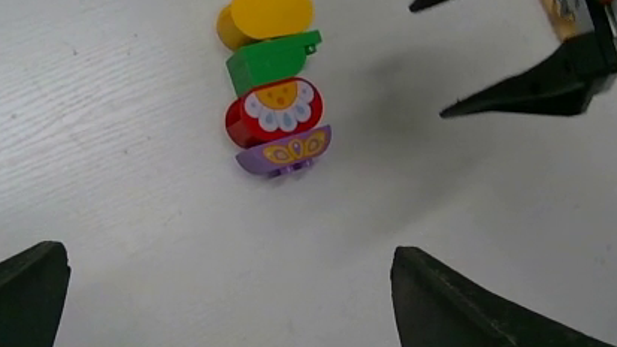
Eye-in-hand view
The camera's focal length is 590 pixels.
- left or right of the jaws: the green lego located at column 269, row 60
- right
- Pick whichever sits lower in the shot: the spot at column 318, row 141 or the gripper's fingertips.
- the gripper's fingertips
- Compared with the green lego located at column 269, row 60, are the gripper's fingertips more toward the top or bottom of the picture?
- bottom
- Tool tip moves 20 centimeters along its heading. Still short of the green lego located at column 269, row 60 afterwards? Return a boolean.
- true
